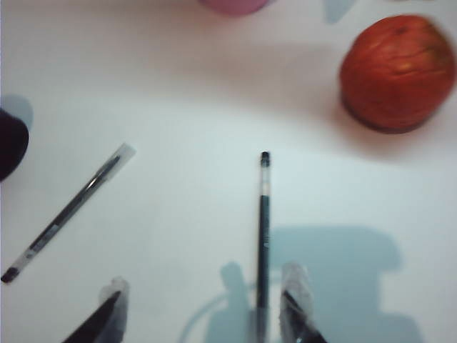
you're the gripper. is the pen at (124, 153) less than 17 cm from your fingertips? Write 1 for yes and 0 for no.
0

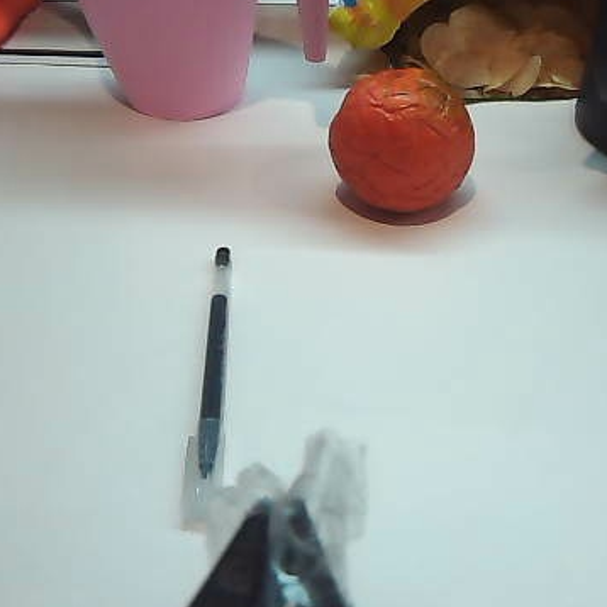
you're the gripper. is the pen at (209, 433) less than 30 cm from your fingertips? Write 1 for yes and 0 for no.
1

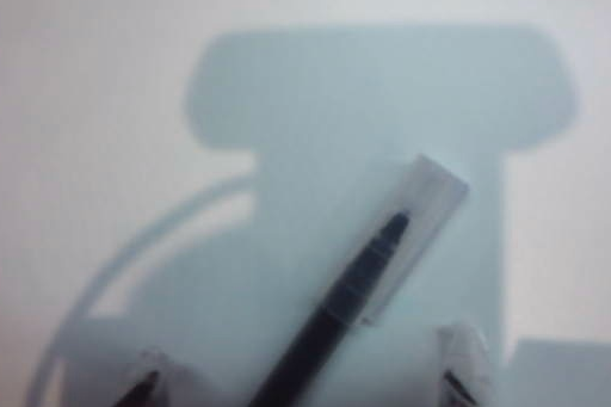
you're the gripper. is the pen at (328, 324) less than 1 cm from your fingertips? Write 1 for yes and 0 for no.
0

